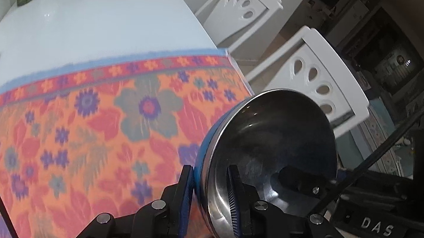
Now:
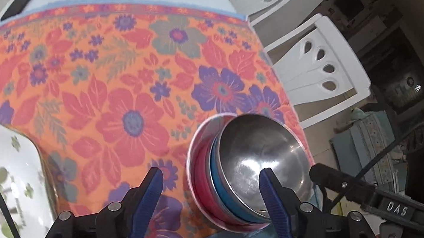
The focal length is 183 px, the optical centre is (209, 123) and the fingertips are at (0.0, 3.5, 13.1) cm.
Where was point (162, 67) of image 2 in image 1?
[138, 160]
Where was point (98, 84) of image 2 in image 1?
[78, 195]
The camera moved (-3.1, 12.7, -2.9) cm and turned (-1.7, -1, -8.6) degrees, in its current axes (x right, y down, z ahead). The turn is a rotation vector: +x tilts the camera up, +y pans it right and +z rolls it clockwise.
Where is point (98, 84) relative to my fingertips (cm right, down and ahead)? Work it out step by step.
Same point in image 1: (78, 195)
Lens distortion: too large to triangulate
Depth by eye ≈ 23.1 cm
Right of the camera ≈ -16.4 cm
Down from the camera ≈ -5.8 cm
Offset = (right, down, depth) - fingertips = (-16.4, -5.8, 23.1) - (0.0, 3.5, 13.1) = (-16.4, -9.3, 10.0) cm
Between the fingers? no
